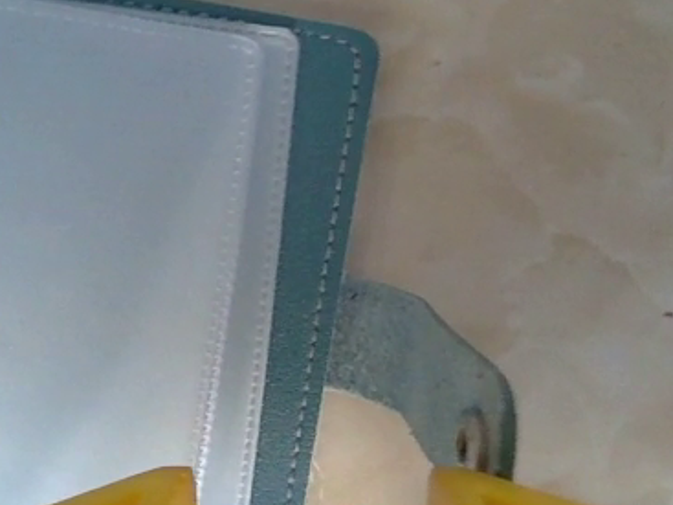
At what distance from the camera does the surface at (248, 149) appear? Estimated at 11.5 centimeters.
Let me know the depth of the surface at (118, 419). I'd estimate 12.0 centimeters.
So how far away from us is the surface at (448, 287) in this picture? 13.6 centimeters.
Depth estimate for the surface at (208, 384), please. Around 12.1 centimeters.
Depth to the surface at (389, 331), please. The depth is 13.1 centimeters.
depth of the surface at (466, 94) Close to 13.0 centimeters.
